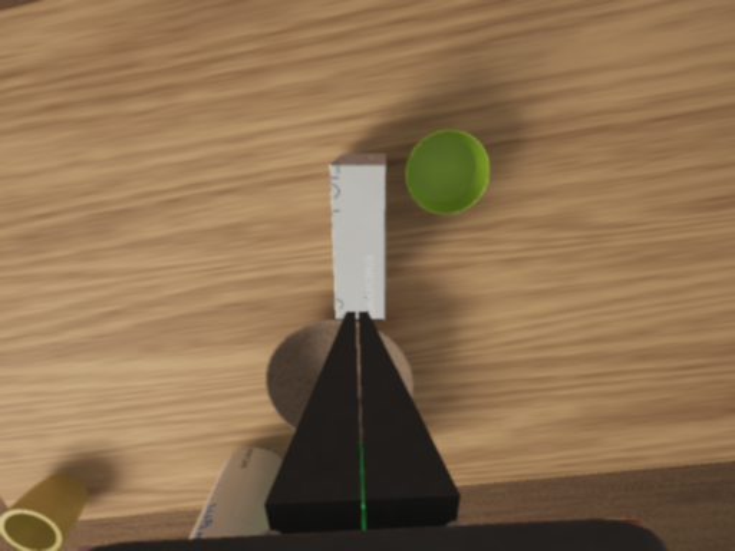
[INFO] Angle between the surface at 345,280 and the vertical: 90 degrees
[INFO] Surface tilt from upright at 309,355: 90 degrees
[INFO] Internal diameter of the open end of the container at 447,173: 5.8 cm
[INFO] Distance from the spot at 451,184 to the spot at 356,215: 10.7 cm
